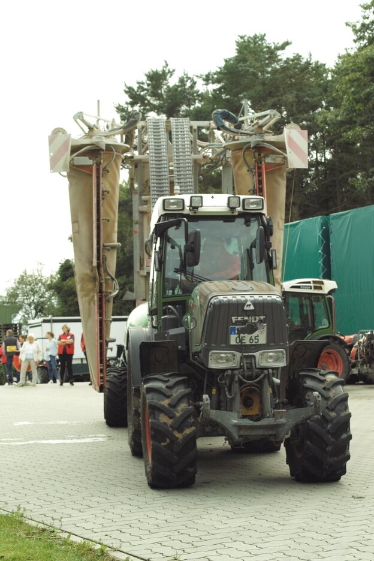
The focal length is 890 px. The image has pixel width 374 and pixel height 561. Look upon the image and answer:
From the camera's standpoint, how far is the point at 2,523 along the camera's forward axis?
271 inches

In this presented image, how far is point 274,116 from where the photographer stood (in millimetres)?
13023

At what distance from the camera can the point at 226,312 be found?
334 inches

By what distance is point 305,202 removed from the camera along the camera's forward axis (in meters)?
48.7

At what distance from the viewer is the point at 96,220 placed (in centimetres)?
1345

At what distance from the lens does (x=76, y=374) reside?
120 ft

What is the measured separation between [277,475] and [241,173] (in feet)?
17.3

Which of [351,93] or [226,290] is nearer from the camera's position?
[226,290]

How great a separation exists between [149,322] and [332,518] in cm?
465

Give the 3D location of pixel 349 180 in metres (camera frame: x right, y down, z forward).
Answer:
(7.46, -4.59, 41.06)

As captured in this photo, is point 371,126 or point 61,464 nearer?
point 61,464

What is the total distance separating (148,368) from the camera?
9266 mm

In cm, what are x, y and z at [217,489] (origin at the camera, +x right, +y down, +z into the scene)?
(30, 201, 859)

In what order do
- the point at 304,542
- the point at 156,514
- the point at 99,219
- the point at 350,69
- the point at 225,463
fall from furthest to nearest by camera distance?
the point at 350,69, the point at 99,219, the point at 225,463, the point at 156,514, the point at 304,542

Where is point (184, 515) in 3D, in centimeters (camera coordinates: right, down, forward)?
(-2, 191, 725)

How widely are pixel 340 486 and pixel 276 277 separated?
363 centimetres

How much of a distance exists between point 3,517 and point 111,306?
278 inches

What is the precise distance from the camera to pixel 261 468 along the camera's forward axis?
1008 centimetres

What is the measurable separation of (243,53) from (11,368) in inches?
1130

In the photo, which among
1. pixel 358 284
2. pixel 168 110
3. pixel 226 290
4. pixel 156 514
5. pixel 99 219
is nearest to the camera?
pixel 156 514

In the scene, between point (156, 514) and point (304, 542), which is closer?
point (304, 542)

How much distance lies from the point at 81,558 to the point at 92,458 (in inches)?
218

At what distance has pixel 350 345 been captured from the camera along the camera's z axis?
2331cm
